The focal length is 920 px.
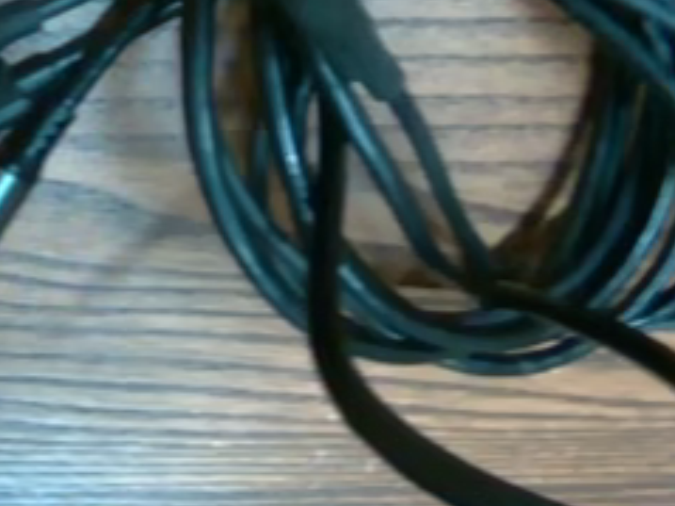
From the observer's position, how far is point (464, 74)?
20.0 cm

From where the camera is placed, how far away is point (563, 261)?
206 mm

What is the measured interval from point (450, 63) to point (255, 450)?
9.2 cm

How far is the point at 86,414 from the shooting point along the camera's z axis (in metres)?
0.185

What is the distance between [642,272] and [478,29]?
0.198ft

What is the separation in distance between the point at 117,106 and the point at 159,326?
0.046 meters

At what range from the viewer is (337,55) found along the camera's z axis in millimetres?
140

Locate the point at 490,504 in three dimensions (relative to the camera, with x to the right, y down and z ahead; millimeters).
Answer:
(15, 26, 98)

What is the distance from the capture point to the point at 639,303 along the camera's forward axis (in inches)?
8.13

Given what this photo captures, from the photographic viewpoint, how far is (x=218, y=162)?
0.499ft

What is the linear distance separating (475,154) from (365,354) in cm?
5.0

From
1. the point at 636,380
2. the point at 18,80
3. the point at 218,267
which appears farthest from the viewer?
the point at 636,380

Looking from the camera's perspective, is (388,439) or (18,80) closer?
(388,439)

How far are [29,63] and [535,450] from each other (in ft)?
0.488

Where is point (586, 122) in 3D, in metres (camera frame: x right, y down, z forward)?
(0.051, -0.028, 0.214)

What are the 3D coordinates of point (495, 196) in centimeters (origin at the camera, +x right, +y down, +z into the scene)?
(3.2, -1.2, 21.0)

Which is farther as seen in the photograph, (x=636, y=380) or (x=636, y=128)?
(x=636, y=380)

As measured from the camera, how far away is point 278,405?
0.203 m

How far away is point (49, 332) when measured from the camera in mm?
178

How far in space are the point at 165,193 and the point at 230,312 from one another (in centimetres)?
2.9

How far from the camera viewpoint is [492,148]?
207 mm

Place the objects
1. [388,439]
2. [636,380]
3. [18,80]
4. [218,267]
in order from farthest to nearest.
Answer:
[636,380] → [218,267] → [18,80] → [388,439]

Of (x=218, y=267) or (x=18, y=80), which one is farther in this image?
(x=218, y=267)
